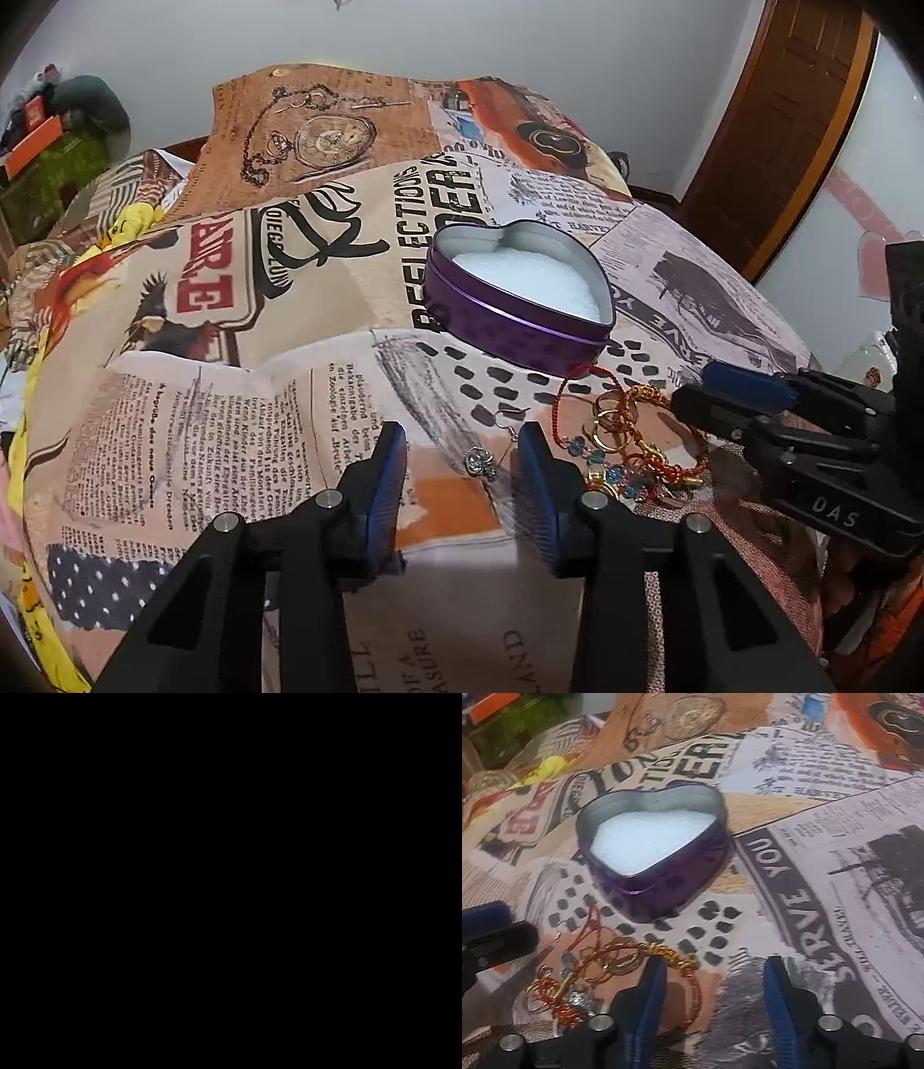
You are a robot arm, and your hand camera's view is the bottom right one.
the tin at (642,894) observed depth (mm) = 157
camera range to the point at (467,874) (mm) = 248
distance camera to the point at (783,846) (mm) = 197
